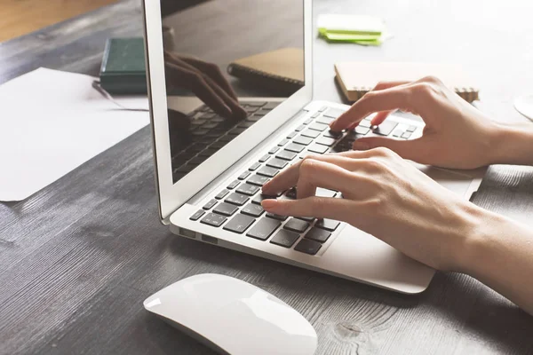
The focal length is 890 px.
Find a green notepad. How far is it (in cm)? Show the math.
Pixel: (123, 67)
Edges: (123, 93), (124, 38)
Apparent size = √((124 - 123)² + (93 - 38)²) = 55 px
Real size ≈ 6.1 cm
Distance = focal length · real size / apparent size = 890 · 6.1 / 55 = 98.7 cm
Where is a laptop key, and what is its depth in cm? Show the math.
Pixel: (264, 229)
Edges: (247, 235), (280, 222)
Apparent size = √((280 - 247)² + (235 - 222)²) = 35 px
Real size ≈ 2.8 cm
Distance = focal length · real size / apparent size = 890 · 2.8 / 35 = 71.2 cm
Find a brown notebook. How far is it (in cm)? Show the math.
Pixel: (399, 72)
Edges: (337, 75), (470, 79)
Apparent size = √((470 - 337)² + (79 - 75)²) = 133 px
Real size ≈ 14.8 cm
Distance = focal length · real size / apparent size = 890 · 14.8 / 133 = 99.0 cm
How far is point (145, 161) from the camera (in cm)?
84.1
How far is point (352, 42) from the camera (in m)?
1.12
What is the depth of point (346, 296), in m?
0.67
